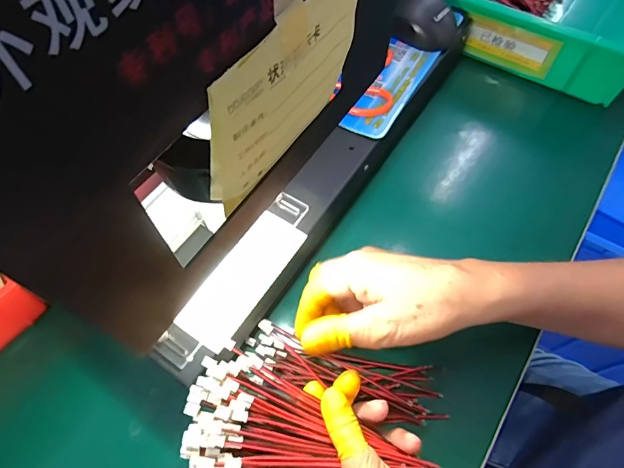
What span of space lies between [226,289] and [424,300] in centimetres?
14.8

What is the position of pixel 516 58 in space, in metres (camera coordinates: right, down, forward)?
(0.235, -0.202, 0.477)

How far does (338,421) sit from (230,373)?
2.84 inches

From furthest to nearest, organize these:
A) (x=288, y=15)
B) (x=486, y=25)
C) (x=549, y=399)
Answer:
(x=486, y=25) → (x=549, y=399) → (x=288, y=15)

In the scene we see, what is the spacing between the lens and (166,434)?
30.8 centimetres

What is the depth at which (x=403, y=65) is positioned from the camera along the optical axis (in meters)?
0.419

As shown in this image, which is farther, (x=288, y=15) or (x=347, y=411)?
(x=347, y=411)

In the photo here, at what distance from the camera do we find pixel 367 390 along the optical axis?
31.2 centimetres

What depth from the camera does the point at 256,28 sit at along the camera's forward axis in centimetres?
10.0

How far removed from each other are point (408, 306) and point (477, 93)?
36.0 cm

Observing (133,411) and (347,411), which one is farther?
(133,411)

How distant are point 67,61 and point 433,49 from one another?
43.0 cm

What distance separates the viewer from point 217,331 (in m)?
0.291

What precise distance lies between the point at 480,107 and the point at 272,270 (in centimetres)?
35.3

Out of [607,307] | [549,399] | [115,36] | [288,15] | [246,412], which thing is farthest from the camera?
[549,399]

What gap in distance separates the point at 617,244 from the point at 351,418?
2.319 ft

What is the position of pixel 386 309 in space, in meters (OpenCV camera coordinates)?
(0.045, 0.047, 0.251)

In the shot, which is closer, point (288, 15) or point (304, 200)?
point (288, 15)

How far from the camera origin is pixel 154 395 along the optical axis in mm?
317

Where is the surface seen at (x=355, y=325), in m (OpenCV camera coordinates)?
(0.027, 0.057, 0.251)

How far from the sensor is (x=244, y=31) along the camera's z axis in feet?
0.318

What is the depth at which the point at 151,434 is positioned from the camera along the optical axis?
30.9 cm

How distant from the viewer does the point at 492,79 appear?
1.621 ft
